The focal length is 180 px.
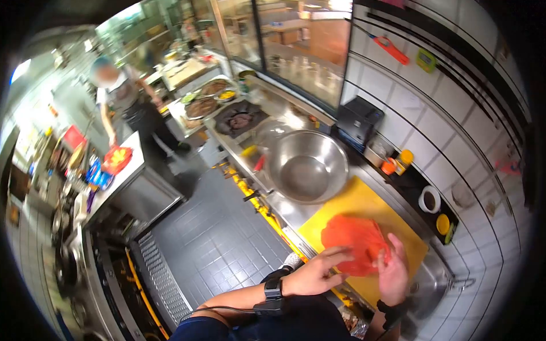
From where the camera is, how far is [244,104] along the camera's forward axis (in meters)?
1.18

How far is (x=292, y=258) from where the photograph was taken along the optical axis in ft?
4.16

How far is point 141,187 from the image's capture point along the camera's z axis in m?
1.09

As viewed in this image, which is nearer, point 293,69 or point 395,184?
point 395,184

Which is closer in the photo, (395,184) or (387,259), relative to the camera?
(387,259)

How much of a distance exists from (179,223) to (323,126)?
4.982 ft

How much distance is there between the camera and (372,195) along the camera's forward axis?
0.73 meters

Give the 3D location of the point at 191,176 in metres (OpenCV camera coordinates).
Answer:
(-0.864, 0.067, 1.746)

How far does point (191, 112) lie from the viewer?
122.1cm

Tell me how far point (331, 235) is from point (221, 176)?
1278mm

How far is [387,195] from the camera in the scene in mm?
728

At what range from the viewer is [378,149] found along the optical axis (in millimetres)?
656

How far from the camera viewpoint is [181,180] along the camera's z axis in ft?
5.60

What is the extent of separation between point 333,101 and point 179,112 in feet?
4.24

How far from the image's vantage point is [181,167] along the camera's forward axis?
6.724 feet

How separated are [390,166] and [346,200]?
0.25m

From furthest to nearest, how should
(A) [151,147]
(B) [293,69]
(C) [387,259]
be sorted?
(A) [151,147], (B) [293,69], (C) [387,259]

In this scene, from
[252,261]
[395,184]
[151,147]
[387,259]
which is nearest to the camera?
[387,259]

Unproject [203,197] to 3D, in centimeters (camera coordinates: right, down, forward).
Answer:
(-66.1, 26.5, 158.1)

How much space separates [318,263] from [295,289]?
0.07 m

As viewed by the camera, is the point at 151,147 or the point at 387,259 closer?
the point at 387,259

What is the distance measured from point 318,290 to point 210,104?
4.499 feet

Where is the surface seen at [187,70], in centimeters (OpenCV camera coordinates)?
(-102.4, -121.3, 169.9)
